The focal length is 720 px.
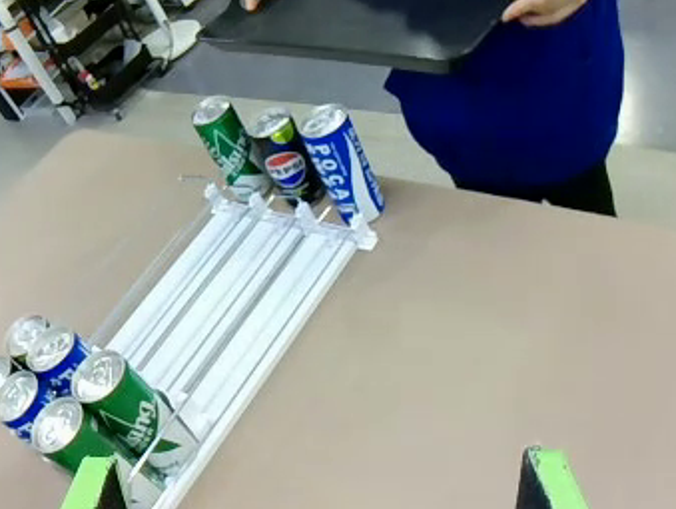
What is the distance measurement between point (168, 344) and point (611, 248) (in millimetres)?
463

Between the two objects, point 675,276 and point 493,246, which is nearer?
point 675,276

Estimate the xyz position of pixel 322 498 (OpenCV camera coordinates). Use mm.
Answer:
(-13, 203, 586)

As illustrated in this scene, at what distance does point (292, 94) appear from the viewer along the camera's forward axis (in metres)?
2.806

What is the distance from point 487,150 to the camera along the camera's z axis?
943mm

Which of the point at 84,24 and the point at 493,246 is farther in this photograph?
the point at 84,24

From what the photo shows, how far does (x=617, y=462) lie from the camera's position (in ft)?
1.697

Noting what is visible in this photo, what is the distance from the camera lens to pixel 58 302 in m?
0.896

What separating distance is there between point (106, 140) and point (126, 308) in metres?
0.418

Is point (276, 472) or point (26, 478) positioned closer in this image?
point (276, 472)

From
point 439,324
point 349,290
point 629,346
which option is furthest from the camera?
point 349,290

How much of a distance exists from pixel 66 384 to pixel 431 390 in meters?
0.321

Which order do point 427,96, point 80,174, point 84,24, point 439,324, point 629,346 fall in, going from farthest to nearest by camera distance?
1. point 84,24
2. point 80,174
3. point 427,96
4. point 439,324
5. point 629,346

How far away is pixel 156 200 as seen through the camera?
0.968 metres

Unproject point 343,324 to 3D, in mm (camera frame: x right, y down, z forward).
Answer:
(6, 68, 707)

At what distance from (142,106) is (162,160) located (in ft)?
7.630

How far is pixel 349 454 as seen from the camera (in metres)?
0.607

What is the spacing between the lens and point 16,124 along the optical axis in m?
3.614

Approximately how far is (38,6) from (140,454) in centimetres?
287.9

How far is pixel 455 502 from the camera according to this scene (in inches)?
21.43

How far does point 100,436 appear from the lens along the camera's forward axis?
55.6 centimetres

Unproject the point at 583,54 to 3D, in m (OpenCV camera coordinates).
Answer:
(0.291, -0.236, 0.807)

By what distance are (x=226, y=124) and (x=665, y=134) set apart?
1.619 meters
